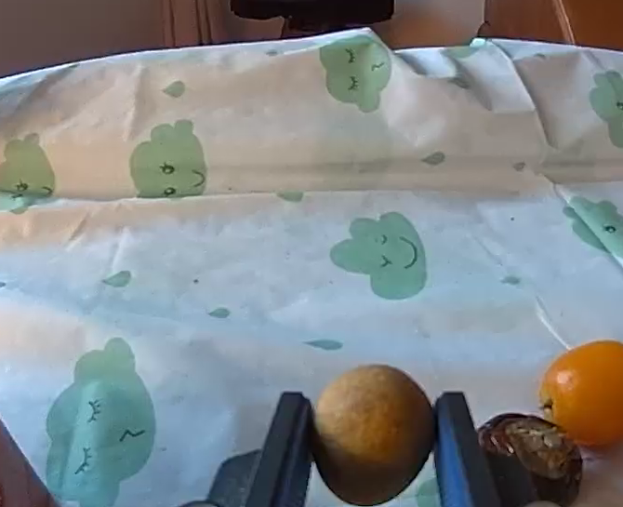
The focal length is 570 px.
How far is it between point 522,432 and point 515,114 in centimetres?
22.3

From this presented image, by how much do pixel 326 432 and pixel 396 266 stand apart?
15.7cm

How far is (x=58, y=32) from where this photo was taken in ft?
5.035

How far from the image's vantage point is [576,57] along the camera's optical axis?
0.347 m

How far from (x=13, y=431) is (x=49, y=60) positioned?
1.649 meters

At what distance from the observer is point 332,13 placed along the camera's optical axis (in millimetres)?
1835

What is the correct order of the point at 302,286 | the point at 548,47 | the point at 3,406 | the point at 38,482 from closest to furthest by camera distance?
the point at 38,482 < the point at 3,406 < the point at 302,286 < the point at 548,47

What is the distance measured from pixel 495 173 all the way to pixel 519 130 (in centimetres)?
3.1

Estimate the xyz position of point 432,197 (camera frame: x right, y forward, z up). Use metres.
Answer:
(0.065, 0.303, 0.030)

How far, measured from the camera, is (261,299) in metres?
0.240

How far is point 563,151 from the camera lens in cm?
31.6

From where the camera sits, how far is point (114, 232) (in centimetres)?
28.1

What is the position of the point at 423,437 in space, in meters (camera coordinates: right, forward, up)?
(0.022, 0.106, -0.036)

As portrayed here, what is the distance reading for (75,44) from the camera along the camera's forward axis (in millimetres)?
1637

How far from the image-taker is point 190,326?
8.82 inches

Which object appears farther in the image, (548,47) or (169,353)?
(548,47)

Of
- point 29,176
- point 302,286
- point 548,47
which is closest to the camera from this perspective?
point 302,286

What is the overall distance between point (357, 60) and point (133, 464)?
265 millimetres

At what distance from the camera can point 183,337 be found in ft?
0.712

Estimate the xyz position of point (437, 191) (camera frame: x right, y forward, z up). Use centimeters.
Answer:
(6.9, 30.8, 3.5)

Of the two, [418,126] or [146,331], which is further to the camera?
[418,126]

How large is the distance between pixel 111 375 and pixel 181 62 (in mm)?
209

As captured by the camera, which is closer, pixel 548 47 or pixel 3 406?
pixel 3 406
